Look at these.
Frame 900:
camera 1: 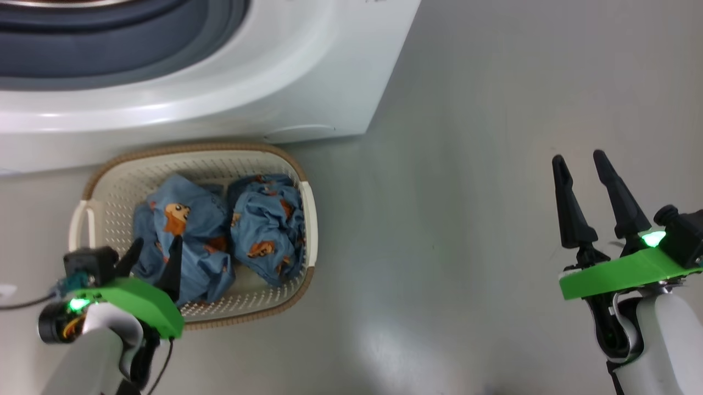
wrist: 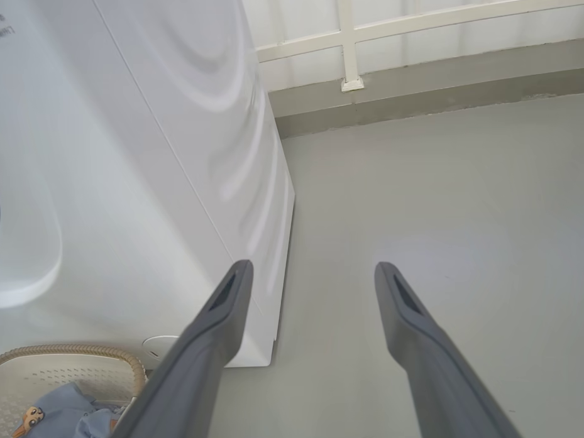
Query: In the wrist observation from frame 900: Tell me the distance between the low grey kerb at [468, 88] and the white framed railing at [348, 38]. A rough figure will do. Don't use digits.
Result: thirty-six centimetres
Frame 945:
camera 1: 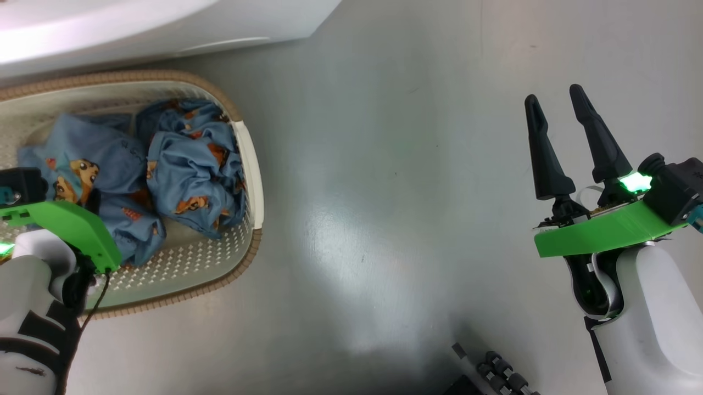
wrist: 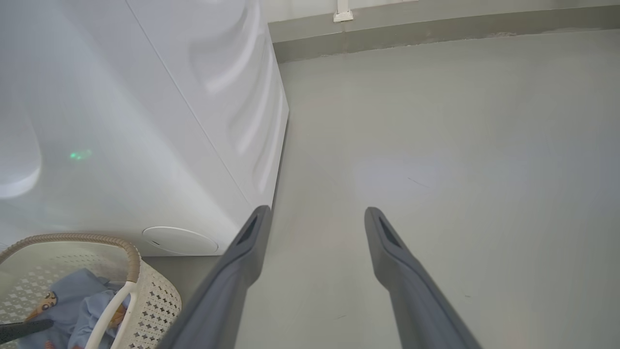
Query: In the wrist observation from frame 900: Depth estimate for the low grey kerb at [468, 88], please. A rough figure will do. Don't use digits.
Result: eighty-one centimetres
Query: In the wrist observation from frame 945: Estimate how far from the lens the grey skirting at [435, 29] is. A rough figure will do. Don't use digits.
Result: seventy-four centimetres
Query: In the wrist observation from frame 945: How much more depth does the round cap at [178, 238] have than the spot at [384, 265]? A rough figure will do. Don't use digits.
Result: twenty-six centimetres
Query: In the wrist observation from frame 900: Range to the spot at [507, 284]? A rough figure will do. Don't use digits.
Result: forty-five centimetres
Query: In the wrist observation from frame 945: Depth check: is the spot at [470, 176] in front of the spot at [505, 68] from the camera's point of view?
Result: yes
